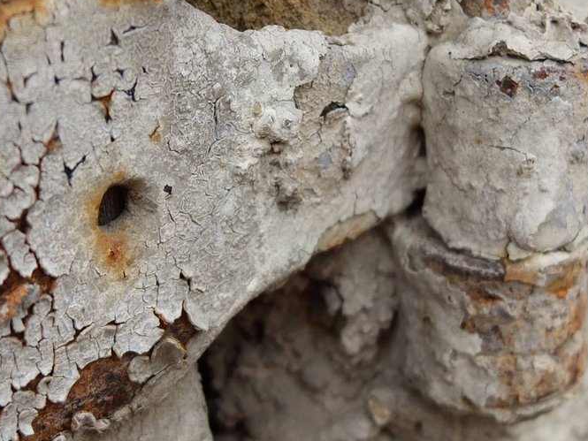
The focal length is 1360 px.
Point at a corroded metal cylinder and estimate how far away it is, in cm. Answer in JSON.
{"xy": [513, 138], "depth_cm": 21.3}
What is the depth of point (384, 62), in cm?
21.6
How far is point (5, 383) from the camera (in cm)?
19.2
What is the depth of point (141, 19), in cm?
18.9
